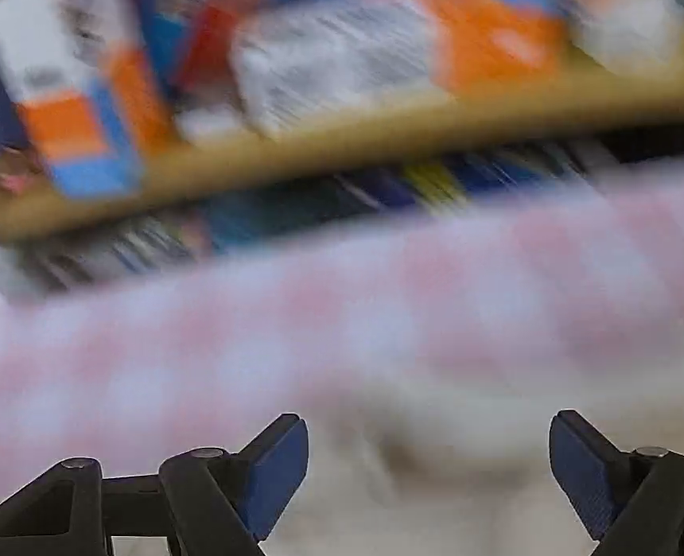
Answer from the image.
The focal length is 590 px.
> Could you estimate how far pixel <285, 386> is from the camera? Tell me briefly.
About 231mm from the camera.
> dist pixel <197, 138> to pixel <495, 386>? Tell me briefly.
approx 183mm
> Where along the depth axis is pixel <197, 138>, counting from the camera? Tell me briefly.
285mm or so.
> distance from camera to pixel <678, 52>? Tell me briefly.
About 288mm from the camera.
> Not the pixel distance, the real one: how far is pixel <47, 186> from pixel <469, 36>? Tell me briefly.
Around 224mm.
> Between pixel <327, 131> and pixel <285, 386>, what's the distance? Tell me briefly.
About 122mm apart.
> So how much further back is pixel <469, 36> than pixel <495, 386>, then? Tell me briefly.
Around 49mm, I think.
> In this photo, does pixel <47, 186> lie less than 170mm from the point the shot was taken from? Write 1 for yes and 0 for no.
0
